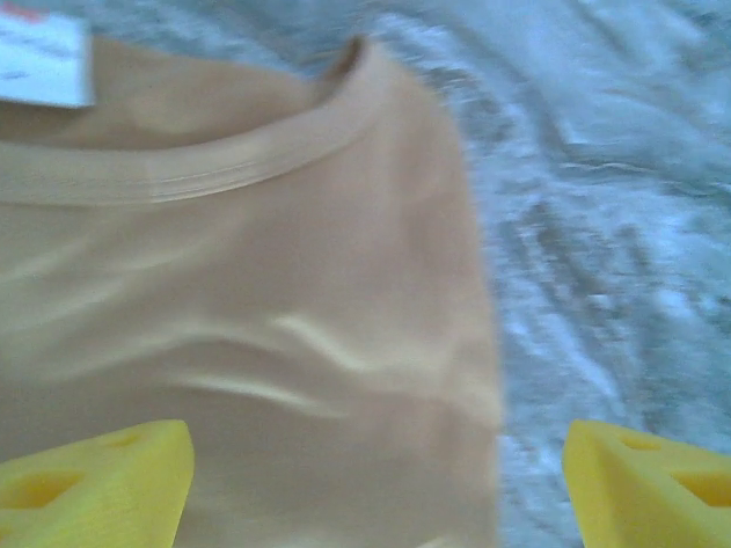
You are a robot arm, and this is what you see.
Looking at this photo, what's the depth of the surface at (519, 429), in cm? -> approx. 19 cm
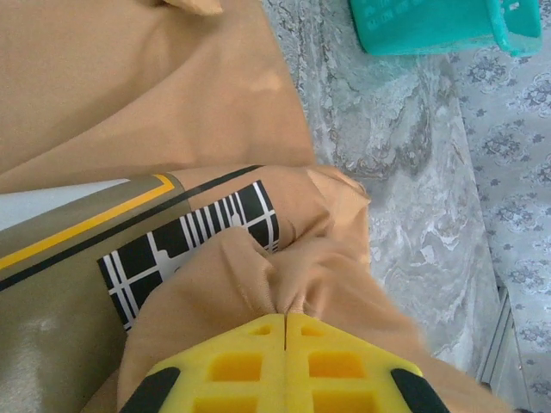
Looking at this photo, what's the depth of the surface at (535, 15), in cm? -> approx. 36 cm
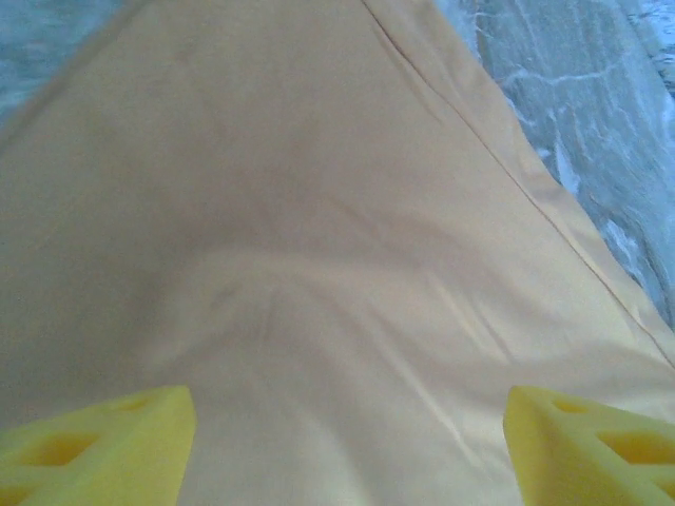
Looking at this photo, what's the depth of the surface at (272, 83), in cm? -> approx. 12 cm
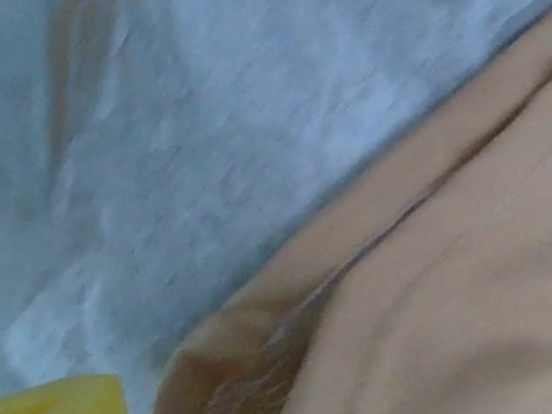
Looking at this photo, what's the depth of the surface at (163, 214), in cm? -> approx. 12 cm
